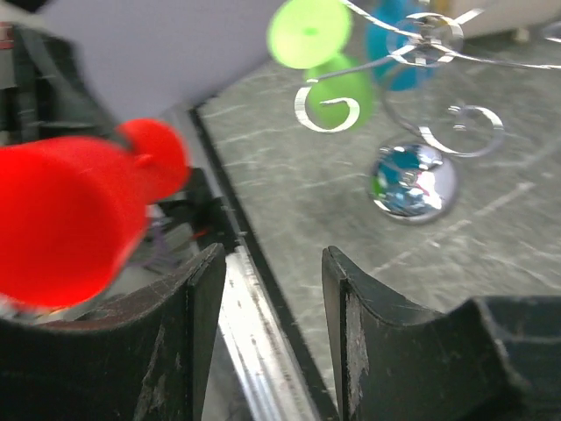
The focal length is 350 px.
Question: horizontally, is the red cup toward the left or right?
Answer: Left.

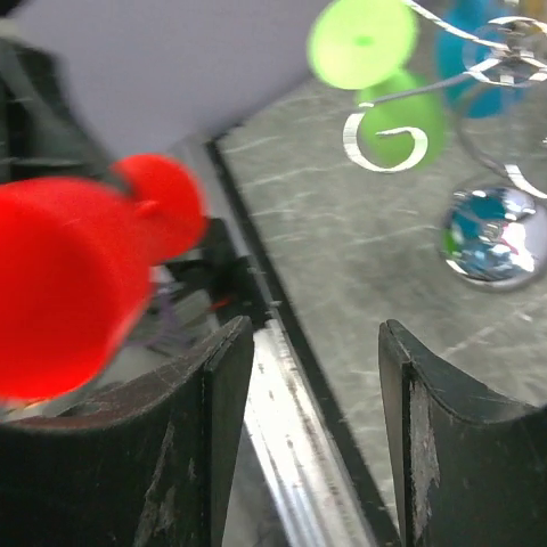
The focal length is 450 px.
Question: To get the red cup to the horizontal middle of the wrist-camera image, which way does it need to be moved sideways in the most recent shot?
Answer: Right.

